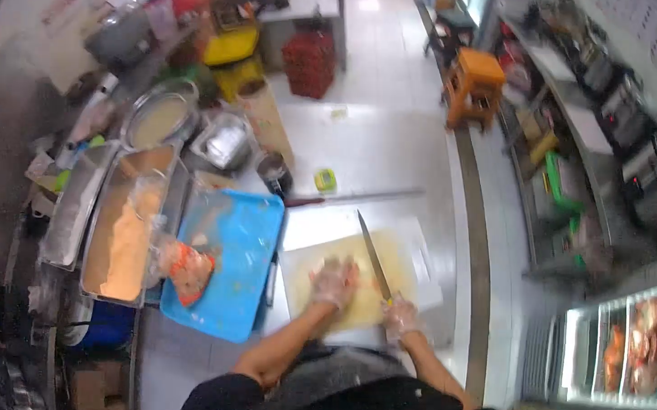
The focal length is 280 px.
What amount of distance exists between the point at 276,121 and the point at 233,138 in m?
0.203

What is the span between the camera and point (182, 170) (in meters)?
0.804

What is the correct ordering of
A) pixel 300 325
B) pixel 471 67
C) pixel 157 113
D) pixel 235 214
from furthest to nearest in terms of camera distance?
pixel 471 67 → pixel 157 113 → pixel 235 214 → pixel 300 325

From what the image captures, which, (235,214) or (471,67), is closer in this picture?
(235,214)

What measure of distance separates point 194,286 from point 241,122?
52.6 cm

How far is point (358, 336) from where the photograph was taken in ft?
1.860

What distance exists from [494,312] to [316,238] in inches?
49.87

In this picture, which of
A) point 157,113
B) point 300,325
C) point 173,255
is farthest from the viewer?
point 157,113

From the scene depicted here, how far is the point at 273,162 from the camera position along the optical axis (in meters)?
0.754

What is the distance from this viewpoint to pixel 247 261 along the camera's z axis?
694 millimetres

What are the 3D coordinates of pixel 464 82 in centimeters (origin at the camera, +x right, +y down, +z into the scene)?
(95.6, -89.4, 167.1)

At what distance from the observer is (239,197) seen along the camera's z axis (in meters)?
0.771

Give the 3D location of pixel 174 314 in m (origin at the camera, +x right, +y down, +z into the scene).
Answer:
(-0.416, 0.285, 0.622)

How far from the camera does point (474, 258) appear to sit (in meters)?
1.473

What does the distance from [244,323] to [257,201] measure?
0.333m

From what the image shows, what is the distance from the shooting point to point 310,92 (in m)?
1.997

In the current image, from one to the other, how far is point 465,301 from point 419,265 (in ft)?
3.046

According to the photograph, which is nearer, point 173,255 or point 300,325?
point 300,325

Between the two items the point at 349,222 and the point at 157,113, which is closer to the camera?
the point at 349,222

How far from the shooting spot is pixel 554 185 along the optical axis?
1224 millimetres

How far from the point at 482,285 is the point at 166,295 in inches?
61.19

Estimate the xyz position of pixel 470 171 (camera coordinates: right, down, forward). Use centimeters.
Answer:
(96.3, -24.4, 171.4)

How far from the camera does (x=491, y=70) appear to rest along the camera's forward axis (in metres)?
1.434
